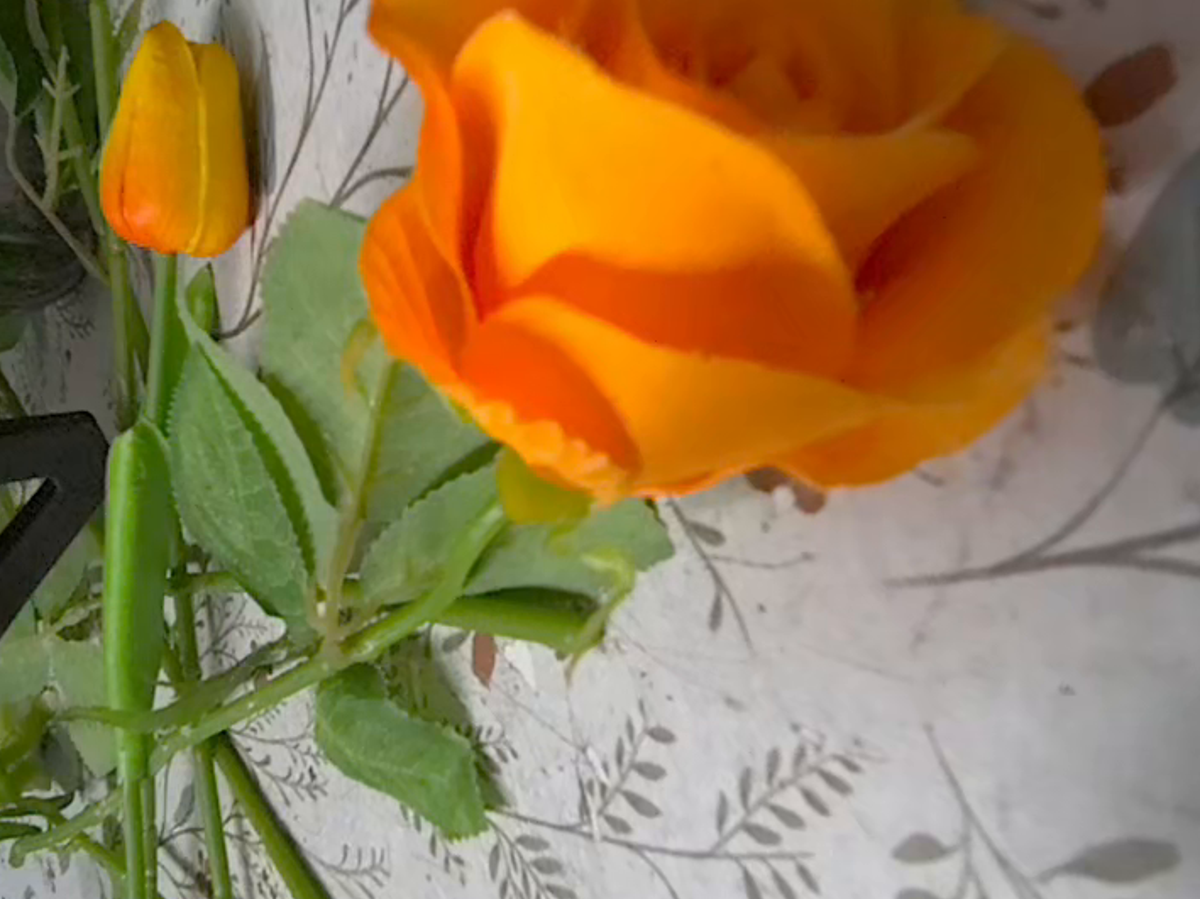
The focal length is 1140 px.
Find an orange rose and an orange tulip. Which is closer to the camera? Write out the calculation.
Orange rose: at (733, 237), depth ≈ 9.1 cm
Orange tulip: at (170, 175), depth ≈ 24.2 cm
Depths: 9.1 < 24.2
Answer: orange rose
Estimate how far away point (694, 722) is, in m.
0.163
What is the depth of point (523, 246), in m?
0.102
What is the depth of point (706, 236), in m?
0.092
